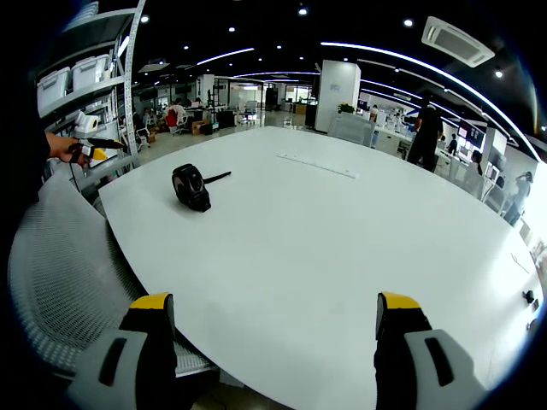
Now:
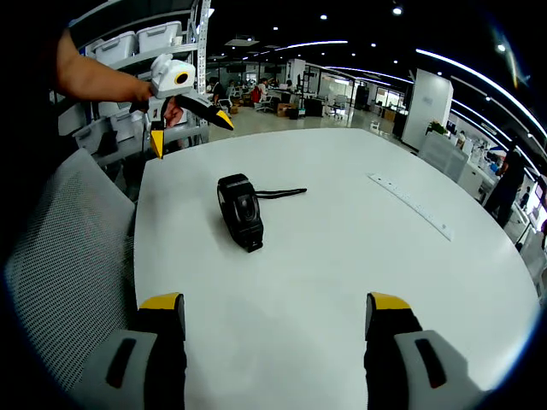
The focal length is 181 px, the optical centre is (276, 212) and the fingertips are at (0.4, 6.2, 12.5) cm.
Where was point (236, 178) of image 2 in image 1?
[185, 165]
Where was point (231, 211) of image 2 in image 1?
[186, 186]
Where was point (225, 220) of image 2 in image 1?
[180, 200]
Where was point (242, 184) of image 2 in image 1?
[191, 167]
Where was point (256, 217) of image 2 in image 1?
[203, 188]
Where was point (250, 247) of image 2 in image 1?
[204, 208]
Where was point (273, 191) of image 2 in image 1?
[206, 179]
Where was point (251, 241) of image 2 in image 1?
[204, 202]
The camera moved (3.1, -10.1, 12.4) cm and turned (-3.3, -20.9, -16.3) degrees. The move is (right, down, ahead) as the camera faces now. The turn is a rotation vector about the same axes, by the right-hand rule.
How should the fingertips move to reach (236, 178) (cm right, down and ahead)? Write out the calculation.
Same point in image 1: (185, 165)
Lens distortion: too large to triangulate
Estimated depth ≈ 24.3 cm
Right of the camera ≈ -5.6 cm
Down from the camera ≈ -4.7 cm
From the fingertips = (right, down, depth) - fingertips = (-5.6, -4.7, 24.3) - (0.4, 6.2, 12.5) = (-6.0, -10.9, 11.8) cm
Between the fingers? no
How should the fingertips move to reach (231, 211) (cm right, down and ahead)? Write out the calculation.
Same point in image 1: (186, 186)
Lens distortion: too large to triangulate
Estimated depth ≈ 23.1 cm
Right of the camera ≈ -5.9 cm
Down from the camera ≈ -0.1 cm
From the fingertips = (right, down, depth) - fingertips = (-5.9, -0.1, 23.1) - (0.4, 6.2, 12.5) = (-6.3, -6.3, 10.6) cm
Between the fingers? no
